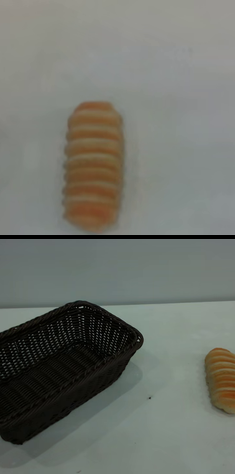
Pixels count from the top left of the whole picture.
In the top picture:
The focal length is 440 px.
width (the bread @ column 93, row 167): 62 mm
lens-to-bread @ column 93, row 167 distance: 442 mm
